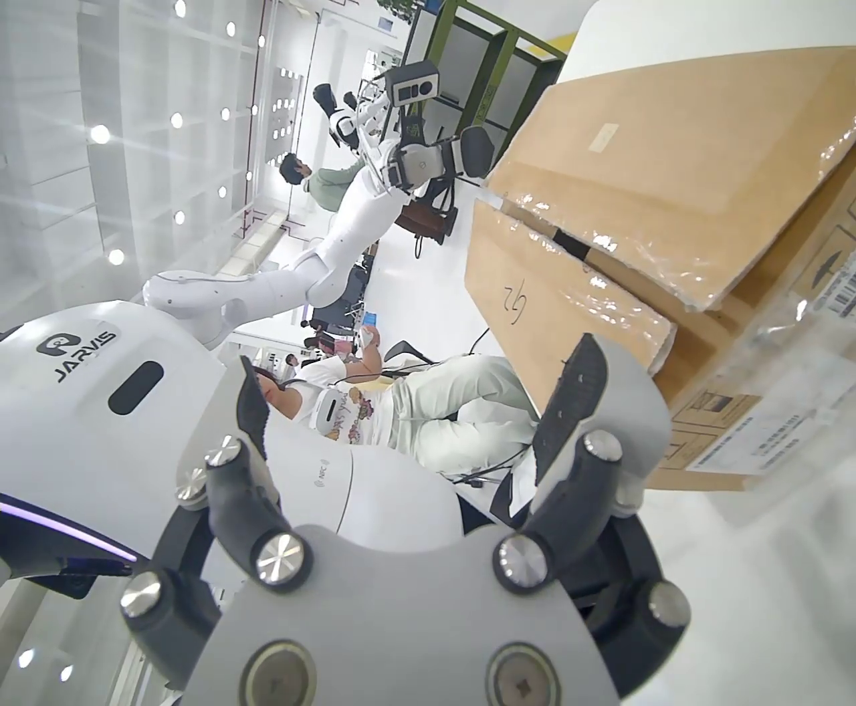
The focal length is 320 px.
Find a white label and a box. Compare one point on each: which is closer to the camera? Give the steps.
White label: at (610, 128), depth ≈ 20.9 cm
Box: at (747, 261), depth ≈ 11.0 cm
Comparison: 11.0 < 20.9
Answer: box
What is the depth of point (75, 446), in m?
0.255
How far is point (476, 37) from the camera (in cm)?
155.3
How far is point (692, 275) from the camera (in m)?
0.129
